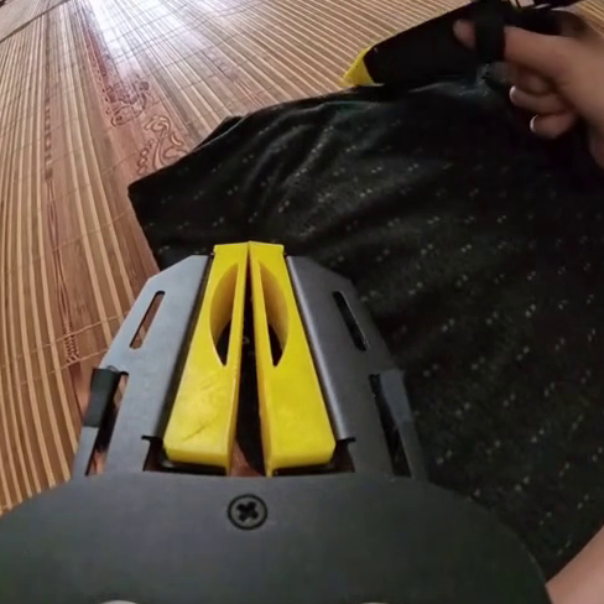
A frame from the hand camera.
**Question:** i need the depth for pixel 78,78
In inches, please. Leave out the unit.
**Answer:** 14.4

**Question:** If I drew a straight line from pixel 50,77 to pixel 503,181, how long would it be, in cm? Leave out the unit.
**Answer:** 63.1

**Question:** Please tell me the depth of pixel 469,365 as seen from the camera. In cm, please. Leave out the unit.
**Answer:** 17.3

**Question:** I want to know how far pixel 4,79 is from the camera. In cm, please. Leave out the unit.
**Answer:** 42.4

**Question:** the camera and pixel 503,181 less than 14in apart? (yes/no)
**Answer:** Yes

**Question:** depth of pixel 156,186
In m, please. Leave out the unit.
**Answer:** 0.232

